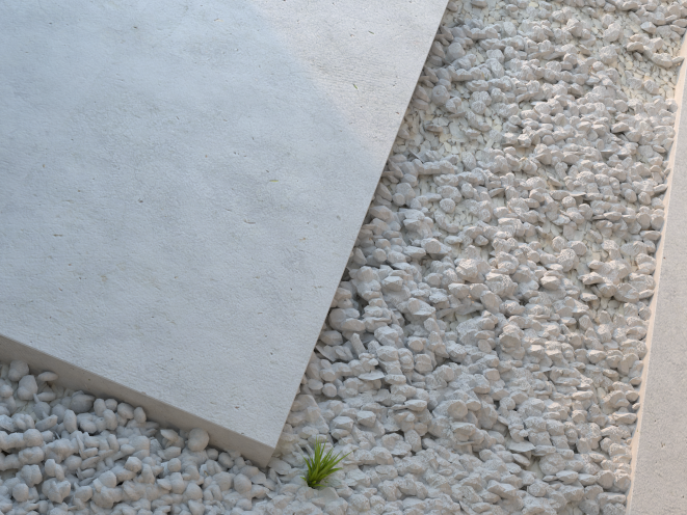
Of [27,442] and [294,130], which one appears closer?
[27,442]

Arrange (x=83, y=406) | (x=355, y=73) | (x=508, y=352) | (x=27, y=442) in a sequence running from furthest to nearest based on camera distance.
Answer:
1. (x=355, y=73)
2. (x=508, y=352)
3. (x=83, y=406)
4. (x=27, y=442)

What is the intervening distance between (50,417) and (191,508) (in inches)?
13.8

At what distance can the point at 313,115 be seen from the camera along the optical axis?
8.29 feet

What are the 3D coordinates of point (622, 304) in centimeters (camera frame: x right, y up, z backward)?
(77, -13, -259)

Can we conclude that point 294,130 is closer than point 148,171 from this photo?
No

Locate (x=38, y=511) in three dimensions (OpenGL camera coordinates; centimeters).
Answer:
(-61, -51, -177)

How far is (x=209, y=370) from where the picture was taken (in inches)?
77.6

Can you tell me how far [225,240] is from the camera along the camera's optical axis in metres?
2.19

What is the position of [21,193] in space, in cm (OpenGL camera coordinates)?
(-74, 15, -211)

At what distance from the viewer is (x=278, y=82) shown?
8.42ft

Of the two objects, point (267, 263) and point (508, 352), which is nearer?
point (267, 263)

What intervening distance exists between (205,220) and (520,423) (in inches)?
35.7

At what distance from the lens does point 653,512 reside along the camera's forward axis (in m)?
2.15

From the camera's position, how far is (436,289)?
239 cm

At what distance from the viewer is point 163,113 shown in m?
2.38

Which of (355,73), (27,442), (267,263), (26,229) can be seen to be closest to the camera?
(27,442)

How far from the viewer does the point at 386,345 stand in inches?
87.5

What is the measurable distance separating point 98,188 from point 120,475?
28.3 inches

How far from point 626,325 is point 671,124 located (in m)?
0.89

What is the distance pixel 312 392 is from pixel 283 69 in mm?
964

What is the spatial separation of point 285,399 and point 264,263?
364 mm

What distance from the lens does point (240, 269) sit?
2.16 metres
